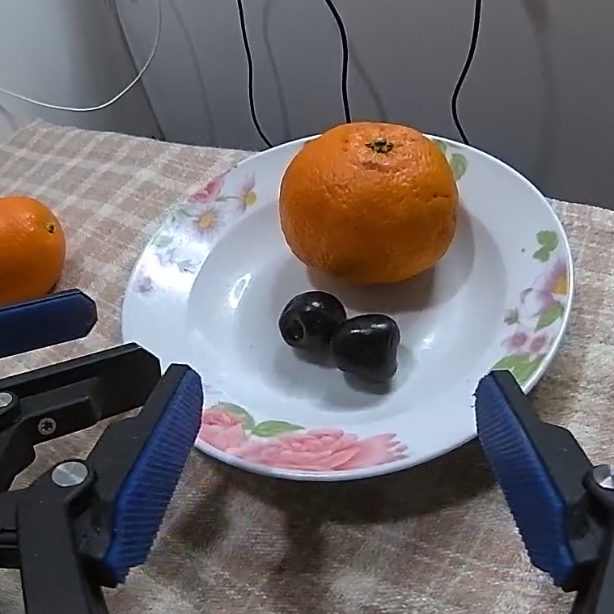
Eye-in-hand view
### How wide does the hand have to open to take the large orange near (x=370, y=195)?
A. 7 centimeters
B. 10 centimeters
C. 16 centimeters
A.

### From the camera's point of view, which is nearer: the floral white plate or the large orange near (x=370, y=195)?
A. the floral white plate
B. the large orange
B.

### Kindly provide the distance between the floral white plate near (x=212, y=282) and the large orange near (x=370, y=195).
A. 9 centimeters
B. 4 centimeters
A.

